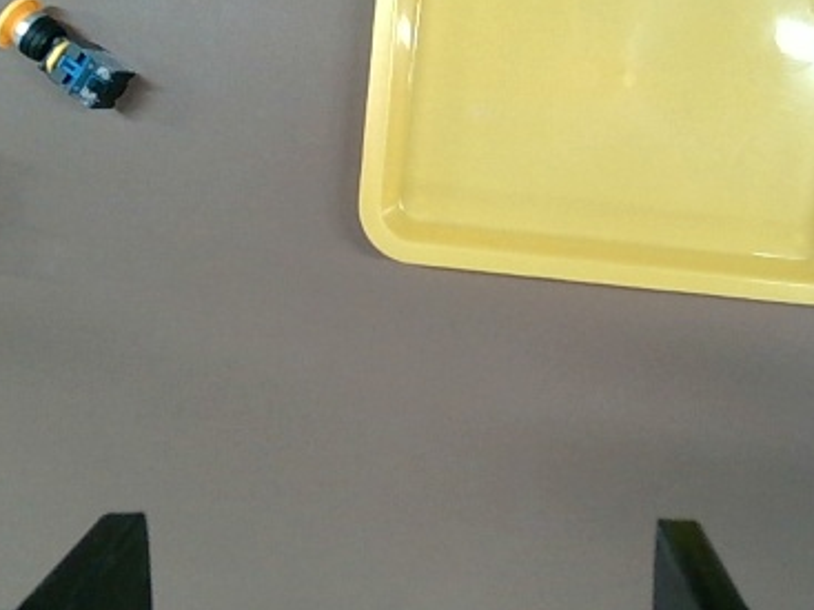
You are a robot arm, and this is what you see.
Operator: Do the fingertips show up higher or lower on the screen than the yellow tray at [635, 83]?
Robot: lower
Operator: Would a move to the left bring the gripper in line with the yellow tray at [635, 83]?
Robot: no
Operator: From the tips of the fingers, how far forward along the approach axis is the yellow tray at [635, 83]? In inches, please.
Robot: 16.2 inches
